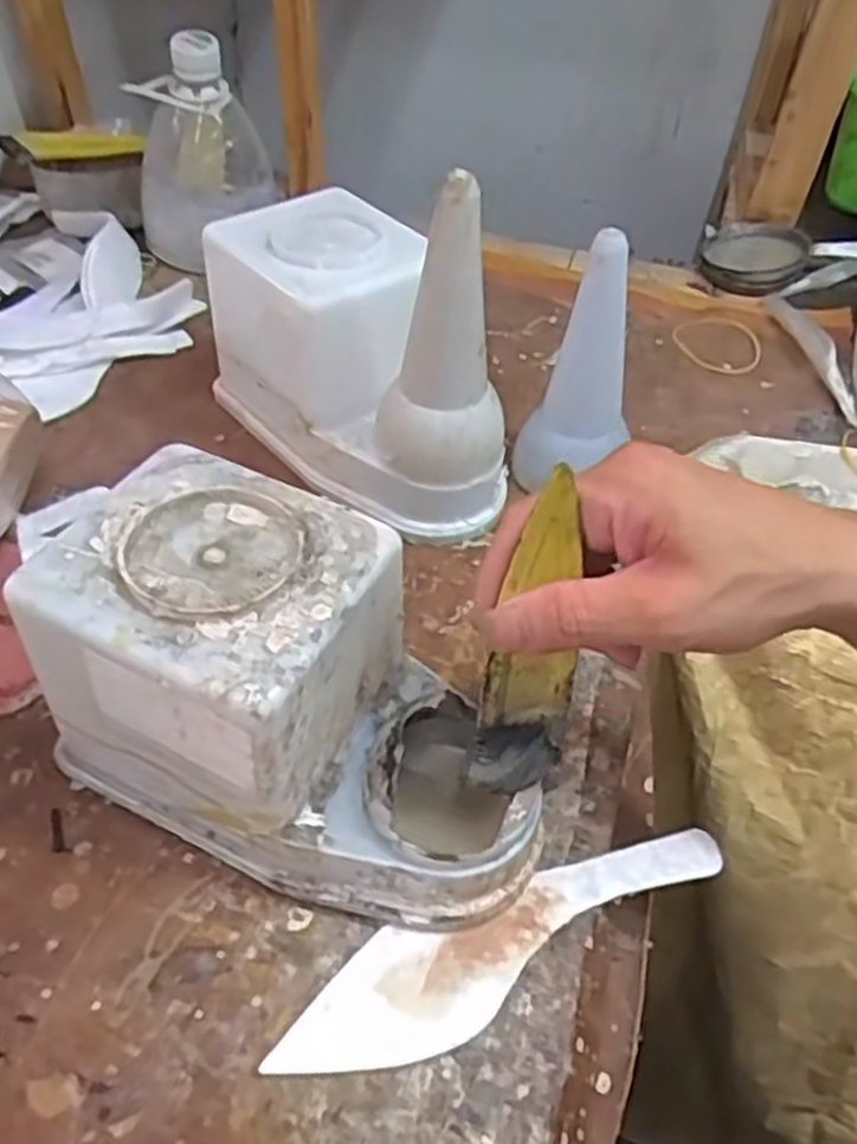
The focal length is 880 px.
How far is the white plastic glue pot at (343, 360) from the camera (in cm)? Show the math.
Opposite edges: (461, 171), (461, 541)
Physical span across the view ≈ 20.4 cm
Span in the image = 541 - 171 = 370 px
Distance = focal length · physical span / span in the image = 880 · 20.4 / 370 = 48.5 cm
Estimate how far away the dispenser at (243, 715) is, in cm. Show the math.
Opposite edges: (20, 538), (541, 823)
Physical span across the view ≈ 23.2 cm
Span in the image = √((541 - 20)² + (823 - 538)²) = 594 px
Distance = focal length · physical span / span in the image = 880 · 23.2 / 594 = 34.4 cm
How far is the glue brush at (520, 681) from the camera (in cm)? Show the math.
Opposite edges: (569, 468), (504, 795)
Physical span across the view ≈ 11.6 cm
Span in the image = √((569 - 504)² + (795 - 468)²) = 333 px
Distance = focal length · physical span / span in the image = 880 · 11.6 / 333 = 30.7 cm
